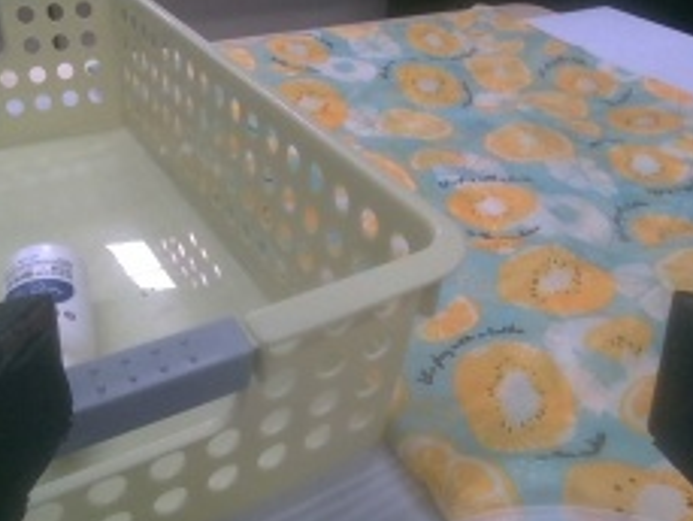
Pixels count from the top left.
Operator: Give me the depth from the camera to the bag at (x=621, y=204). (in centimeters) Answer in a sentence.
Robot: Along the camera's viewing axis, the bag at (x=621, y=204) is 35.7 centimeters out.
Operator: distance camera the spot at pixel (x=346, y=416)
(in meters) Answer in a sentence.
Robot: The distance from the camera to the spot at pixel (x=346, y=416) is 0.189 meters.
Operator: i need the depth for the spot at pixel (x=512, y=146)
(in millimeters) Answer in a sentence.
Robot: From the lens, the spot at pixel (x=512, y=146) is about 402 millimeters away.
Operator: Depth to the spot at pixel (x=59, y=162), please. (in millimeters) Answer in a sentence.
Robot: The distance between the lens and the spot at pixel (x=59, y=162) is 339 millimeters.
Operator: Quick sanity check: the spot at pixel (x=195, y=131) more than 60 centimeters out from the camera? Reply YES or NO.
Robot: NO
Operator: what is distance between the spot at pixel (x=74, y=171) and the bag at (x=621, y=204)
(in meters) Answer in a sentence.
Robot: Between the spot at pixel (x=74, y=171) and the bag at (x=621, y=204), the distance is 0.287 meters.
